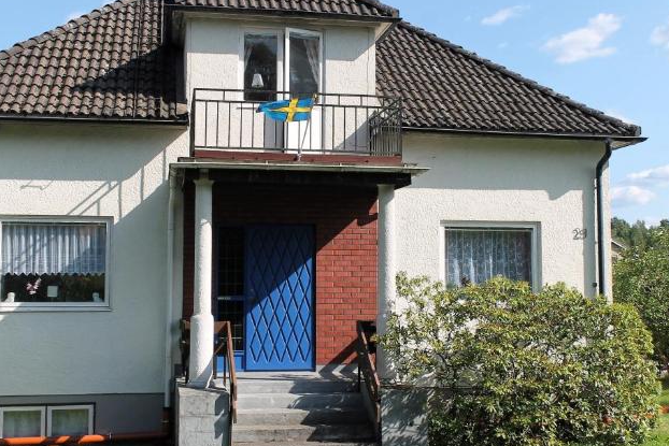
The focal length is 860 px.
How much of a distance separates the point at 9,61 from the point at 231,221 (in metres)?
4.44

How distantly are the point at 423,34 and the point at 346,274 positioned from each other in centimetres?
582

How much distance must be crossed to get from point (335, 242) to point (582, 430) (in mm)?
4645

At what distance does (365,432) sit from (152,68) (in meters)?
6.80

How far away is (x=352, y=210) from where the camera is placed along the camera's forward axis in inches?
549

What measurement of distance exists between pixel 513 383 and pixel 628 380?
6.04 feet

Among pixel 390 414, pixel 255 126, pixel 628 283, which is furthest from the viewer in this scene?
pixel 628 283

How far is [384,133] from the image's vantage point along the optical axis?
1336 centimetres

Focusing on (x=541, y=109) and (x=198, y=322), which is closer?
(x=198, y=322)

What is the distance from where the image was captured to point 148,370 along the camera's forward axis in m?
12.9

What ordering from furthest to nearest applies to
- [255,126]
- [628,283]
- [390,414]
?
1. [628,283]
2. [255,126]
3. [390,414]

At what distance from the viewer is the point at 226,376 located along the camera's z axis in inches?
495

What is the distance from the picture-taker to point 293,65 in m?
13.7

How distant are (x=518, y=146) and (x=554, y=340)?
12.9ft

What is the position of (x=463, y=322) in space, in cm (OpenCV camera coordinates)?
(176, 137, 1177)

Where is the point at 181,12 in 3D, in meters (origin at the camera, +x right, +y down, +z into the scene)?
(-2.36, -3.24, 13.05)

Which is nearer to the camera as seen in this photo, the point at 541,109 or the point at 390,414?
the point at 390,414

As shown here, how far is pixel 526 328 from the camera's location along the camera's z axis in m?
11.7

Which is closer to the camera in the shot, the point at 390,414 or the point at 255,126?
the point at 390,414

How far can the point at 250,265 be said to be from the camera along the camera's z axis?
13.5 m

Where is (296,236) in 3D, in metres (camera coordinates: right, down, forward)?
(-0.61, 0.22, 13.74)

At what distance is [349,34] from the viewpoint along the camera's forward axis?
13.8m

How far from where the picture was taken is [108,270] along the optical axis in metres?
12.9
